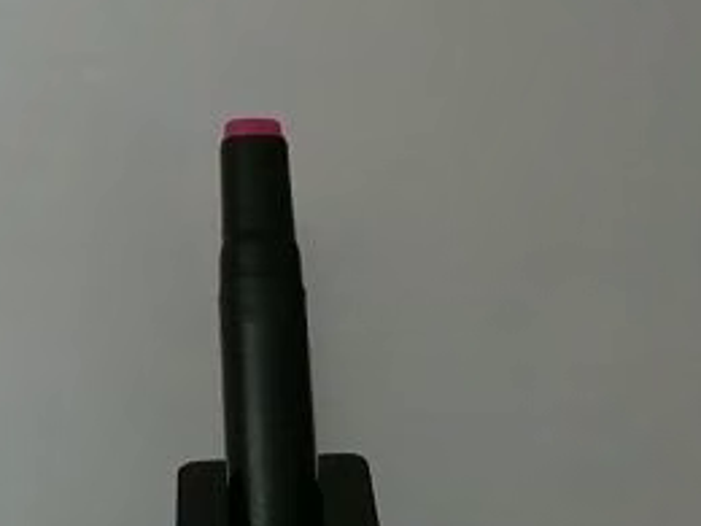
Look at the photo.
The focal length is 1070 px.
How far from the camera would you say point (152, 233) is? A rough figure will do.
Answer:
25 cm.
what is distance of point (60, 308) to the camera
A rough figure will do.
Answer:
24 cm.
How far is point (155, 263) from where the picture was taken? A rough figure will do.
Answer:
25 cm.
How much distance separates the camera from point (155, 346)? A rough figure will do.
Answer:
24 cm.
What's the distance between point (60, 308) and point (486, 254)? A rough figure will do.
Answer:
10 cm.
